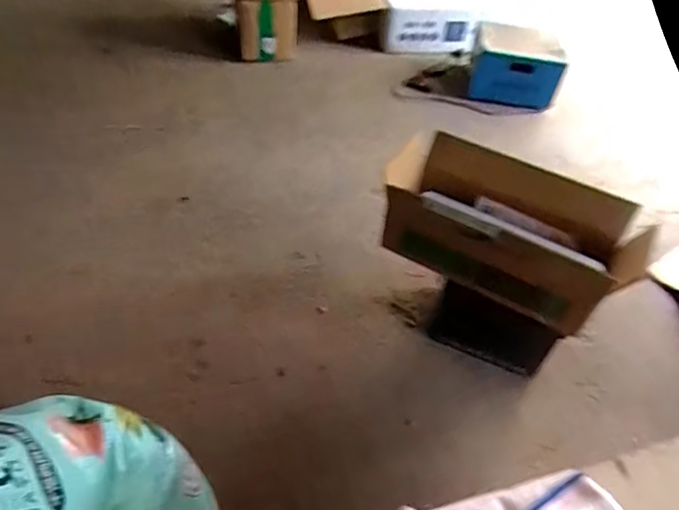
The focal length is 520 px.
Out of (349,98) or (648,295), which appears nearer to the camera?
(648,295)

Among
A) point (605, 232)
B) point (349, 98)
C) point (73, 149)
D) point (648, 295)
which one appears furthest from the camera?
point (349, 98)

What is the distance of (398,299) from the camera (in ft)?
3.642

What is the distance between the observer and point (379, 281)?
113.7 centimetres

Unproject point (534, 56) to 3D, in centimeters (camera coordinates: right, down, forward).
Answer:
(54.0, -55.0, 143.3)

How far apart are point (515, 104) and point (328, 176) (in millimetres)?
610

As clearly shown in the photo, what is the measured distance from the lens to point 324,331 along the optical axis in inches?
42.32

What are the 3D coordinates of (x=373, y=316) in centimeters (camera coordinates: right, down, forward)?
(7.2, 13.0, 109.6)

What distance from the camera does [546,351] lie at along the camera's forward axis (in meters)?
0.945

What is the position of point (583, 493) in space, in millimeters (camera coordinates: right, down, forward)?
(211, 206, 448)

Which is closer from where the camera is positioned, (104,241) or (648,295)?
(648,295)

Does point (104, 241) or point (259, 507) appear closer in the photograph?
point (259, 507)

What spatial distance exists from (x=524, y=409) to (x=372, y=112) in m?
0.908

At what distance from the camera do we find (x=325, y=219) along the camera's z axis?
1259 mm

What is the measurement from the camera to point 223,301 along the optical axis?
1.117 meters

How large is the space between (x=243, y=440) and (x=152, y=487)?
282 millimetres

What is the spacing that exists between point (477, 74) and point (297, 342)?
0.931 m

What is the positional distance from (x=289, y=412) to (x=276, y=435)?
47 millimetres

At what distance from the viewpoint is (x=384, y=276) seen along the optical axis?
1.142 metres

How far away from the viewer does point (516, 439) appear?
920 millimetres

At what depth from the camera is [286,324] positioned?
1079 mm

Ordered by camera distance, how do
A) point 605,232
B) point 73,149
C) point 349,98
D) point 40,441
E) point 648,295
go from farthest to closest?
point 349,98, point 73,149, point 648,295, point 605,232, point 40,441

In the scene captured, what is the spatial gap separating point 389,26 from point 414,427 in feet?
3.871
